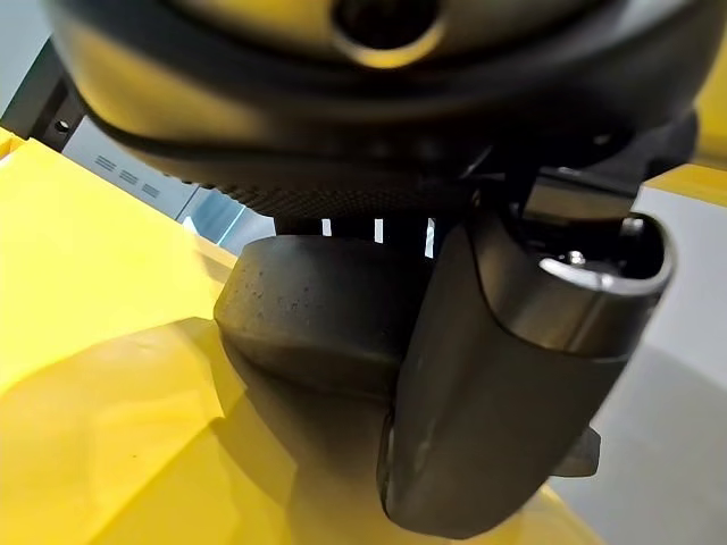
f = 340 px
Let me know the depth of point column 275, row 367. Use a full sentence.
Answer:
The estimated depth of point column 275, row 367 from the camera is 9.5 centimeters.
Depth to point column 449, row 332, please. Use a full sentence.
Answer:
The z-distance from the camera to point column 449, row 332 is 5.3 centimeters.
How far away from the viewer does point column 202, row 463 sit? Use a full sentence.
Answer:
Along the camera's viewing axis, point column 202, row 463 is 7.9 centimeters out.
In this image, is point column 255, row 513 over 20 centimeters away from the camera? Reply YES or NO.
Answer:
NO.
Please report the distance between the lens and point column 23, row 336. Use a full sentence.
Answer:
The estimated depth of point column 23, row 336 from the camera is 8.1 centimeters.
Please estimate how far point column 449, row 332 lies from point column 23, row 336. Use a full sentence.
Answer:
The distance from point column 449, row 332 to point column 23, row 336 is 10.0 centimeters.
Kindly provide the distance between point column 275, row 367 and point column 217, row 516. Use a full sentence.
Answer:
Measured in 3D, the distance from point column 275, row 367 to point column 217, row 516 is 3.5 centimeters.
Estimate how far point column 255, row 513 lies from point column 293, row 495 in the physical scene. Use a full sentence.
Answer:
Measured in 3D, the distance from point column 293, row 495 to point column 255, row 513 is 1.2 centimeters.
